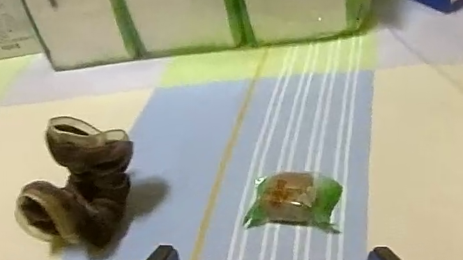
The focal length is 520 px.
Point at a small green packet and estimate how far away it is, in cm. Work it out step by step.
Location: (298, 199)
Opposite edges: (256, 198), (338, 202)
Apparent size = sqrt((338 - 256)^2 + (202 - 198)^2) = 82 px
Actual size ≈ 3.8 cm
Distance = focal length * actual size / apparent size = 520 * 3.8 / 82 = 24.1 cm
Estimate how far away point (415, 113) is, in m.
0.277
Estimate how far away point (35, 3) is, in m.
0.359
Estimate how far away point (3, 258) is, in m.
0.247
